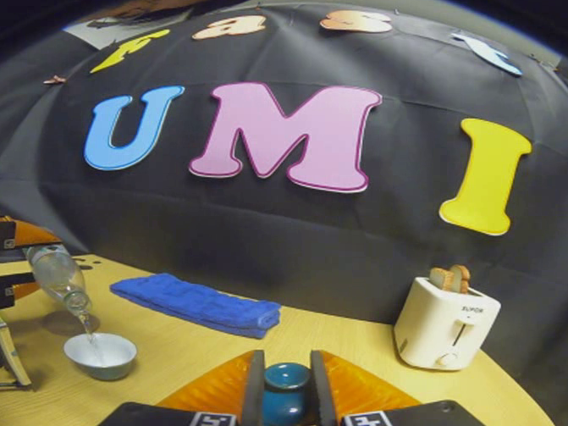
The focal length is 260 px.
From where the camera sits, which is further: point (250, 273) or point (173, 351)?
point (250, 273)

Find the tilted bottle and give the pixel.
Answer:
(60, 279)

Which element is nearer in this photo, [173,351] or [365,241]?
[173,351]

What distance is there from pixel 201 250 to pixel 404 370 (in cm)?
50.1

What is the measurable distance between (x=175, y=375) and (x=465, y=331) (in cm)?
41.6

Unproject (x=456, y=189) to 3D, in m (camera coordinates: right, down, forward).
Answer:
(0.361, -0.083, 0.447)

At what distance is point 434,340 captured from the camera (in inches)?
11.26

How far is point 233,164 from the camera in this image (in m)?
0.534

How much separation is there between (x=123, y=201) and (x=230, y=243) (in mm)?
357

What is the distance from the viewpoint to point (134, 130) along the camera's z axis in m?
0.579

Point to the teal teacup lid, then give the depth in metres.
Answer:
[285, 402], 0.089 metres

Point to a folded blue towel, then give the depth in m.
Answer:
[197, 303], 0.436 m

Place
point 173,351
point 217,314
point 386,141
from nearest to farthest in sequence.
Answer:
point 173,351
point 217,314
point 386,141

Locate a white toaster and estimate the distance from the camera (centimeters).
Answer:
(445, 323), 28.4 centimeters

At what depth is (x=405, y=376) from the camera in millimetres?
267

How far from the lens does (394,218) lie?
18.89 inches

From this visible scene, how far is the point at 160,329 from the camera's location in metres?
0.328

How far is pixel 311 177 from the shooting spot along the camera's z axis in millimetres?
506

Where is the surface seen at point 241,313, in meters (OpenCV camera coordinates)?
(-0.076, 0.197, 0.414)

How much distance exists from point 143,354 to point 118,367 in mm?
81

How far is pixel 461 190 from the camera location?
443mm
